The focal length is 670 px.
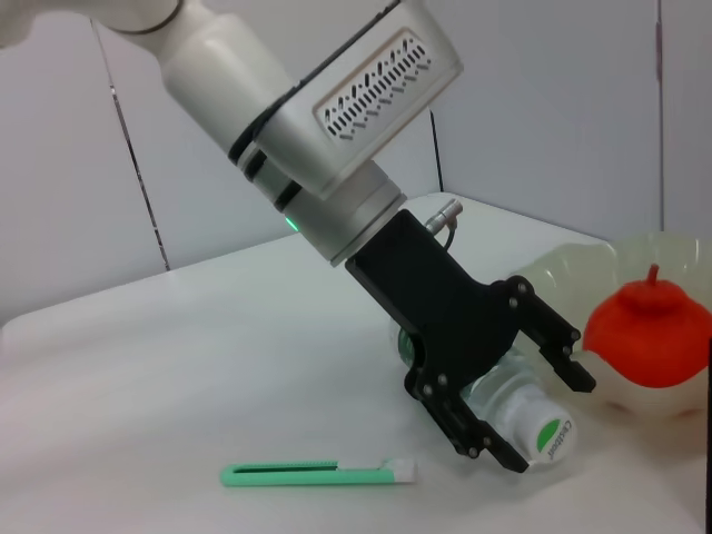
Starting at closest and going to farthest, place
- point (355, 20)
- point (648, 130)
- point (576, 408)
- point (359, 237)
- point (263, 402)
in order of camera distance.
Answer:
1. point (359, 237)
2. point (576, 408)
3. point (263, 402)
4. point (648, 130)
5. point (355, 20)

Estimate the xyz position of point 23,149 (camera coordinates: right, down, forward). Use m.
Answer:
(-0.386, -0.135, 0.772)

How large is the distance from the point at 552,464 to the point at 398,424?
0.356 ft

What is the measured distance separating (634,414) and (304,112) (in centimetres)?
28.8

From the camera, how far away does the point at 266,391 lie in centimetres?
53.9

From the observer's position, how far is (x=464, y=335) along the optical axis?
14.54 inches

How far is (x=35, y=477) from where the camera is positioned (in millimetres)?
482

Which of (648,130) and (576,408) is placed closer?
(576,408)

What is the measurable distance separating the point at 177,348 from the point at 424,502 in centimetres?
33.5

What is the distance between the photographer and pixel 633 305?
0.439m

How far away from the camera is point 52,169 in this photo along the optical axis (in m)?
0.792

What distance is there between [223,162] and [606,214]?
1.543 feet

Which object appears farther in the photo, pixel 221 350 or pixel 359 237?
pixel 221 350

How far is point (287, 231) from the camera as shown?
93.2cm

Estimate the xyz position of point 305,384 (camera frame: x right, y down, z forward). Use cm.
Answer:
(-4.7, 9.3, 53.8)

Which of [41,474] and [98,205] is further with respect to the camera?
[98,205]

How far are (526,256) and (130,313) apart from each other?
1.428ft

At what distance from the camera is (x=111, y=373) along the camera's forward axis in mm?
617

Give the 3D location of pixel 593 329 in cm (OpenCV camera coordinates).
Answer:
(15.5, 4.1, 45.7)

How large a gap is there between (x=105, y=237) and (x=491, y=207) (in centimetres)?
48.9

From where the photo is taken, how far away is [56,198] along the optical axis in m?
0.802

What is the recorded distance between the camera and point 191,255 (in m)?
0.888

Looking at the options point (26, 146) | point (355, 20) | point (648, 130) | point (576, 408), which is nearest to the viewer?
point (576, 408)
